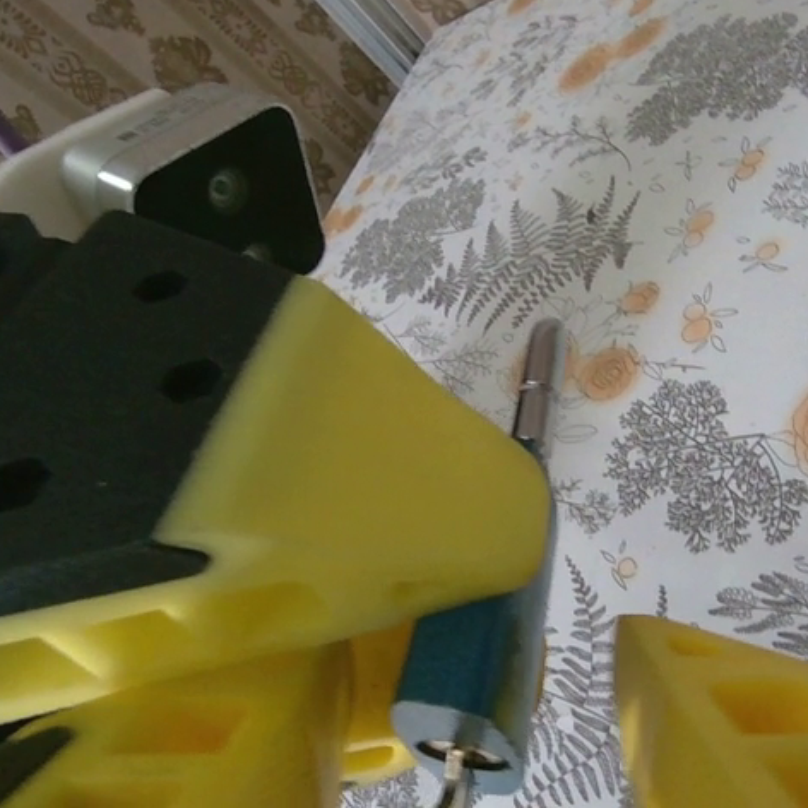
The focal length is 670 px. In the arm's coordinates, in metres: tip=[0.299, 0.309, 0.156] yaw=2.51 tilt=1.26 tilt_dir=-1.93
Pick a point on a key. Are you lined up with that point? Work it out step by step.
Key: pixel (461, 778)
Where the gripper would land if it went straight down: (482, 651)
Error right in the image ≈ 0.002 m
Error up in the image ≈ -0.017 m
Image right, in the arm's axes = (cos(yaw), sin(yaw)) = (cos(2.51), sin(2.51)) = (-0.807, 0.590)
Image up, in the arm's axes = (-sin(yaw), cos(yaw)) = (-0.590, -0.807)
Move = error right × image right + error up × image up = 0.002 × (-0.807, 0.590) + (-0.017) × (-0.590, -0.807) = (0.008, 0.015) m
Target = tip + move = (0.299, 0.309) + (0.008, 0.015) = (0.307, 0.324) m
Length of the move = √(0.008² + 0.015²) = 0.017 m
Lined up (within 0.02 m)? 0.017 < 0.02, so yes
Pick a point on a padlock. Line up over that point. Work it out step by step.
Padlock: pixel (478, 663)
Where the gripper would land if it went straight down: (482, 651)
Error right in the image ≈ 0.015 m
Error up in the image ≈ -0.010 m
Image right, in the arm's axes = (cos(yaw), sin(yaw)) = (cos(2.51), sin(2.51)) = (-0.807, 0.590)
Image up, in the arm's axes = (-sin(yaw), cos(yaw)) = (-0.590, -0.807)
Move = error right × image right + error up × image up = 0.015 × (-0.807, 0.590) + (-0.010) × (-0.590, -0.807) = (-0.006, 0.017) m
Target = tip + move = (0.299, 0.309) + (-0.006, 0.017) = (0.293, 0.326) m
Length of the move = √((-0.006)² + 0.017²) = 0.018 m
Lined up before moving (within 0.02 m)? 0.018 < 0.02, so yes
